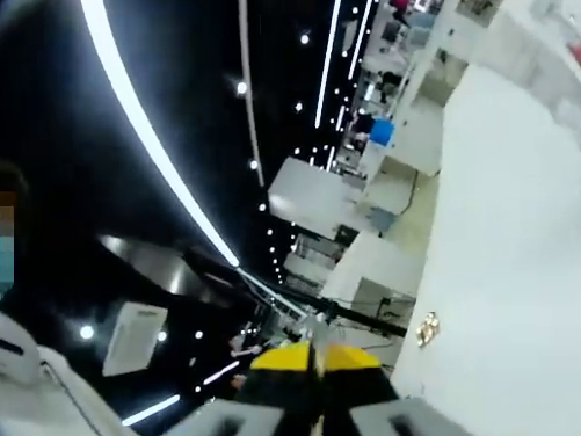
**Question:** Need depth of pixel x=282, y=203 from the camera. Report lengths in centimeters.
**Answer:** 486.6 centimeters.

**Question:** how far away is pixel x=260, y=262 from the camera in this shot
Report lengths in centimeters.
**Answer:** 558.5 centimeters.

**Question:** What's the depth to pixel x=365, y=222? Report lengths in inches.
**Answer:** 172.8 inches.

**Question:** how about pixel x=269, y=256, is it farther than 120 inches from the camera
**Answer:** Yes.

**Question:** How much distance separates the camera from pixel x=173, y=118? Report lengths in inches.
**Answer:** 85.5 inches.

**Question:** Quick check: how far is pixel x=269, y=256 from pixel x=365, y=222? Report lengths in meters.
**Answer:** 2.383 meters.

